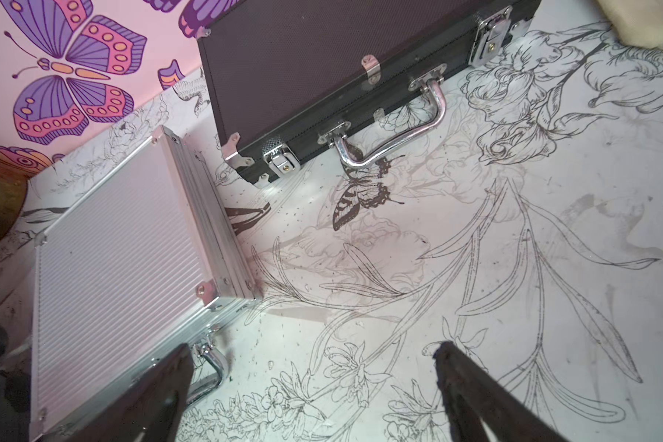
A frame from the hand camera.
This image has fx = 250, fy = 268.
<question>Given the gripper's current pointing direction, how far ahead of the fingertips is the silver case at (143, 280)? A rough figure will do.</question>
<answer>about 11 cm</answer>
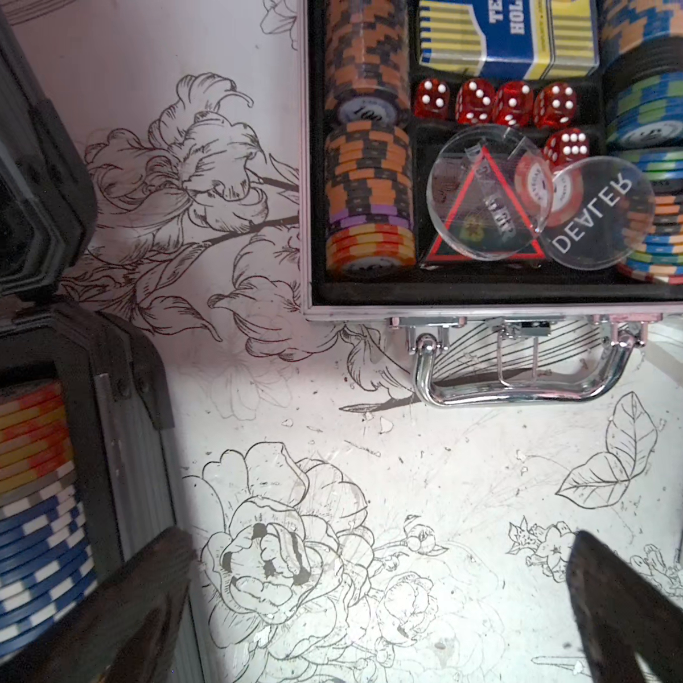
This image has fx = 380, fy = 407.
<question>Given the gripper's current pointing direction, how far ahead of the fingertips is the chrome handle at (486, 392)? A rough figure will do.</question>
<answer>about 9 cm</answer>
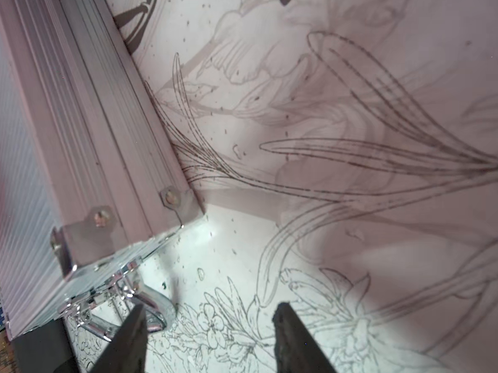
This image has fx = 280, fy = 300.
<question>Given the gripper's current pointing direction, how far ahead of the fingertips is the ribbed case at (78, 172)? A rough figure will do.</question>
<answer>about 4 cm</answer>
